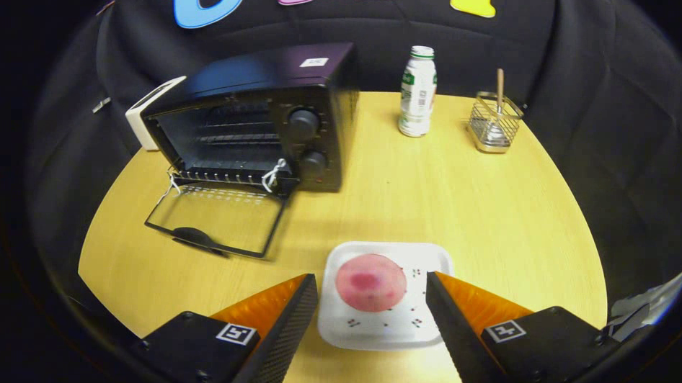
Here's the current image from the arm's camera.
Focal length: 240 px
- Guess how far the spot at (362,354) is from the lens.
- Somewhere near 0.193 m.
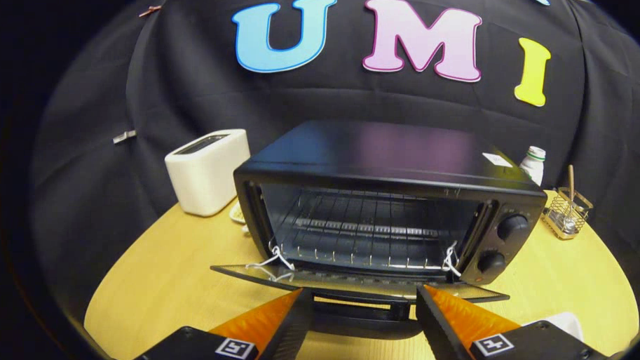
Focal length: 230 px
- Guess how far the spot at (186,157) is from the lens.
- Somewhere near 0.404 m.
